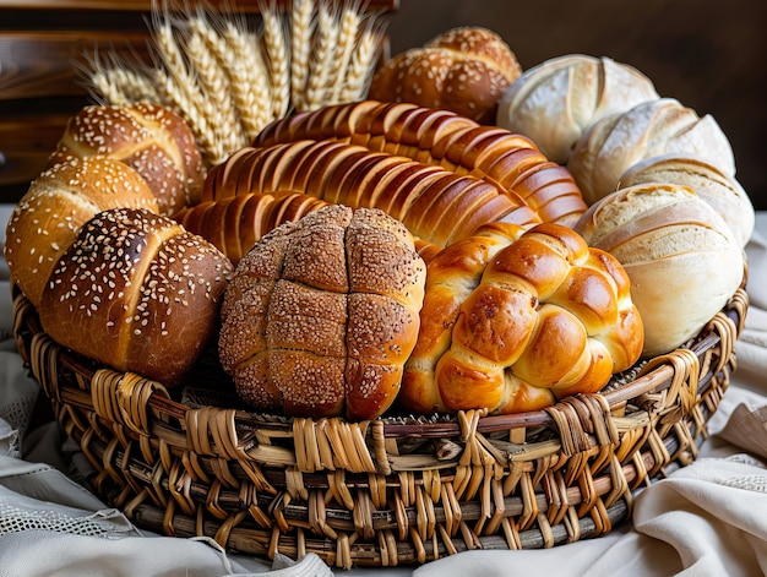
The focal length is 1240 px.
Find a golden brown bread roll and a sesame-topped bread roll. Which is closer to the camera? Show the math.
Golden brown bread roll: pixel (371, 186), depth ~ 81.3 cm
Sesame-topped bread roll: pixel (324, 315), depth ~ 66.1 cm
Compare the depths: 66.1 < 81.3
Closer to the camera: sesame-topped bread roll
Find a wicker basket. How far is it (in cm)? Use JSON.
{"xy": [381, 460], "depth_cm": 64.0}
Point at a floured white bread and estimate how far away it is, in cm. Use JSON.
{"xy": [668, 257], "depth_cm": 75.1}
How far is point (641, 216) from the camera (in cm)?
77.6
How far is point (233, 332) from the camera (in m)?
0.688
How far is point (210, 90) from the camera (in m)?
1.080
